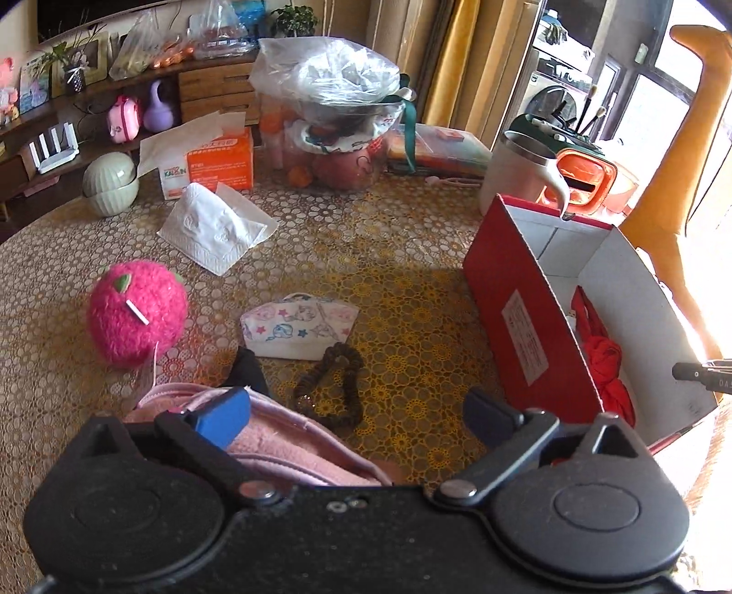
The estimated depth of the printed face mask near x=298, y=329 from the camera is 30.5 cm.
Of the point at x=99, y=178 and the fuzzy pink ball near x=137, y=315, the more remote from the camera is the point at x=99, y=178.
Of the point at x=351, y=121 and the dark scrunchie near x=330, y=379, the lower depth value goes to the dark scrunchie near x=330, y=379.
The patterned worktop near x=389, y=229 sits 42.5 cm from the camera.
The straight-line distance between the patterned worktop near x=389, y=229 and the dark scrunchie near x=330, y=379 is 22.5 cm.
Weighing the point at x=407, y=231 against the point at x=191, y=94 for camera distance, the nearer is the point at x=407, y=231.
